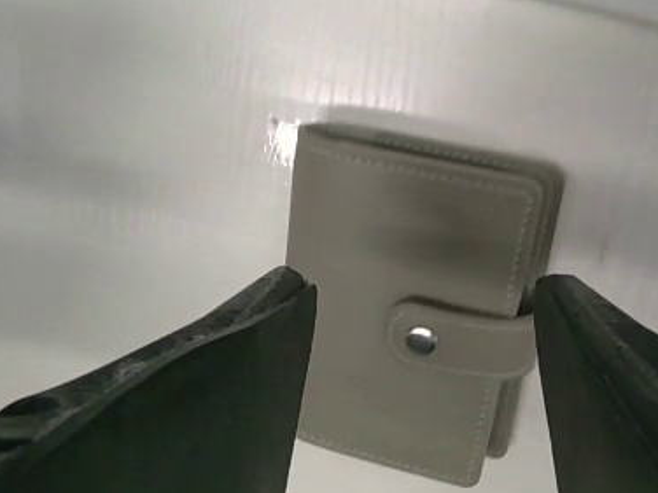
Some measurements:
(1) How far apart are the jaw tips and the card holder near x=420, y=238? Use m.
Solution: Roughly 0.050 metres
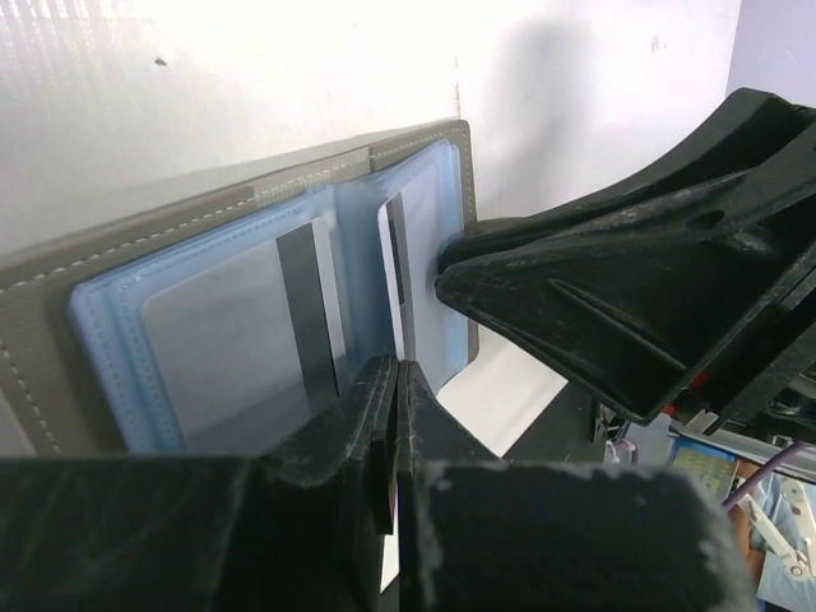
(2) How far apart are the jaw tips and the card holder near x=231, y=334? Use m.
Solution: Roughly 0.051 metres
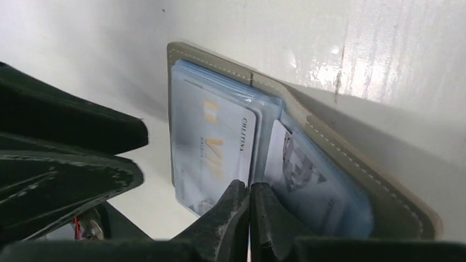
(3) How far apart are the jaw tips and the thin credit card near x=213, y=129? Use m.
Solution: Roughly 0.035 metres
